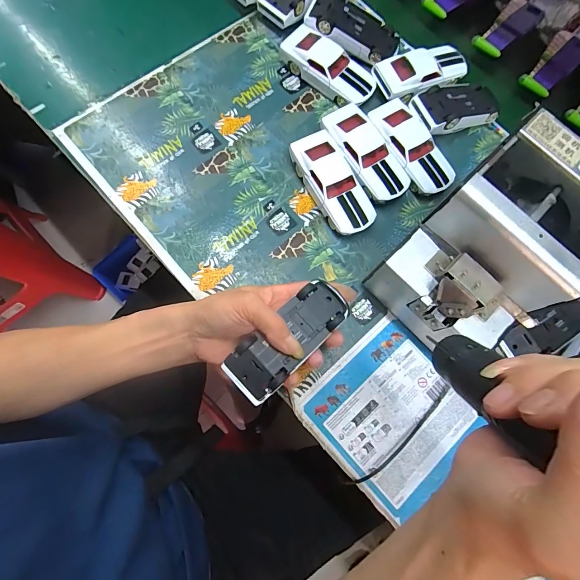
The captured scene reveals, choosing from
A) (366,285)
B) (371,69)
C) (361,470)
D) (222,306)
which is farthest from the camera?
(371,69)

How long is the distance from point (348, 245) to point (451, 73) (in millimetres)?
281

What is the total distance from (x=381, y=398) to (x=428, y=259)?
15.5cm

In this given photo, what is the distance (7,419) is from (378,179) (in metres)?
0.457

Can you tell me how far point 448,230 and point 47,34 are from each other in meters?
0.576

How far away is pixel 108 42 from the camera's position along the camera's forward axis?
0.462 metres

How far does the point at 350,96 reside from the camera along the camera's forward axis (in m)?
0.448

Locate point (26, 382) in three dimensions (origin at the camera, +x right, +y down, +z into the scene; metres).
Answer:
(-0.242, 0.085, 0.317)

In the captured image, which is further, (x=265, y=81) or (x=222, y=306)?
(x=265, y=81)

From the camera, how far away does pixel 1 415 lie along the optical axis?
0.319 metres

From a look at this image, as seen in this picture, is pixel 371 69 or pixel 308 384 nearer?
pixel 308 384

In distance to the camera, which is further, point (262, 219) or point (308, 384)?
point (262, 219)

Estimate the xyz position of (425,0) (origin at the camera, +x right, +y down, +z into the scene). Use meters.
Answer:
(0.190, -0.406, 0.485)

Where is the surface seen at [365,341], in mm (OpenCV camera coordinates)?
(84, 58, 384)

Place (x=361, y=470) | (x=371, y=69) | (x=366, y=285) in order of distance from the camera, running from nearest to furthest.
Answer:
(x=361, y=470), (x=366, y=285), (x=371, y=69)

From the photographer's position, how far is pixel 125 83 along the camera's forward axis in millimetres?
447

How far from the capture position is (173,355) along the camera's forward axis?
330mm

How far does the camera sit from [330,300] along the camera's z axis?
1.116 feet

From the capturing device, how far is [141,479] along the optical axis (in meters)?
0.411

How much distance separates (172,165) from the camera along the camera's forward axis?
0.424 meters

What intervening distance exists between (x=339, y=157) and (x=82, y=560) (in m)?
0.454

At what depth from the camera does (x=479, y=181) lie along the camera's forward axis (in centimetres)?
27.3

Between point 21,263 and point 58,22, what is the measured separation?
576 millimetres
